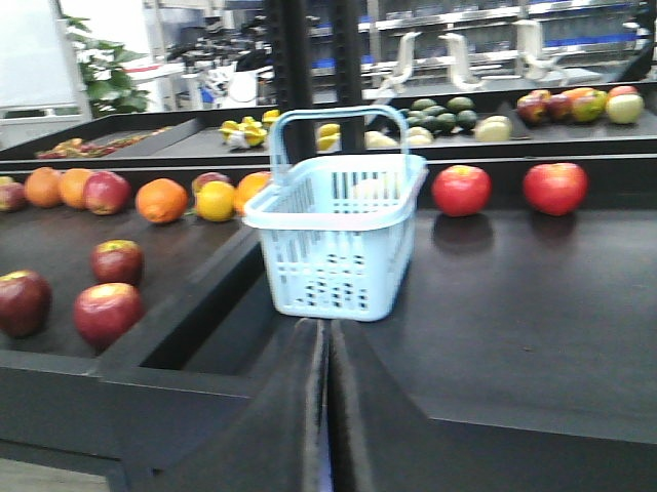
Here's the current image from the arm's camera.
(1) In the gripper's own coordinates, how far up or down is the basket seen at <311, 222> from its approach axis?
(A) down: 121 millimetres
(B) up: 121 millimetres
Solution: A
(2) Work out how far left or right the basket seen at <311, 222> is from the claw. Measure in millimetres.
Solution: Left: 11 millimetres
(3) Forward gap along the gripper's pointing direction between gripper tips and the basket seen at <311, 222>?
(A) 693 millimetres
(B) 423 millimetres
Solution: B
